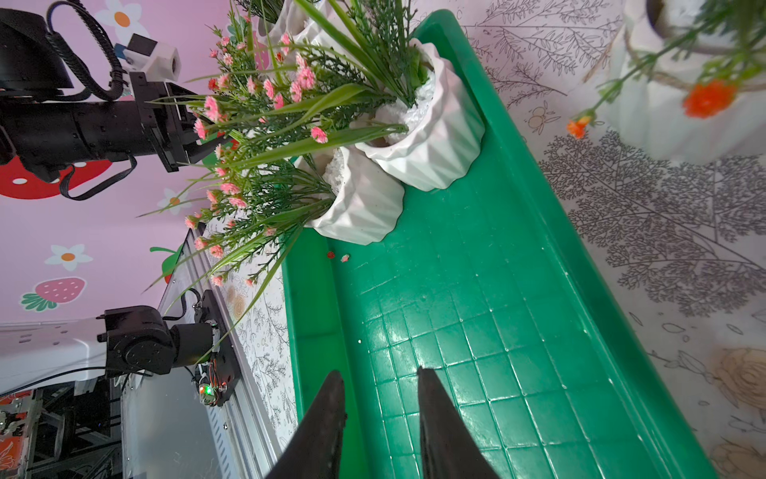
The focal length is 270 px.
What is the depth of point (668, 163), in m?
0.16
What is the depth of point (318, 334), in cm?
27.1
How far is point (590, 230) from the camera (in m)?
0.18
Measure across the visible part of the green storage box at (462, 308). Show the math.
True size ≈ 23.7 cm
Edge pixels: (296, 404), (580, 241)
Size in pixels = √((580 - 296)² + (404 - 241)²) = 327 px
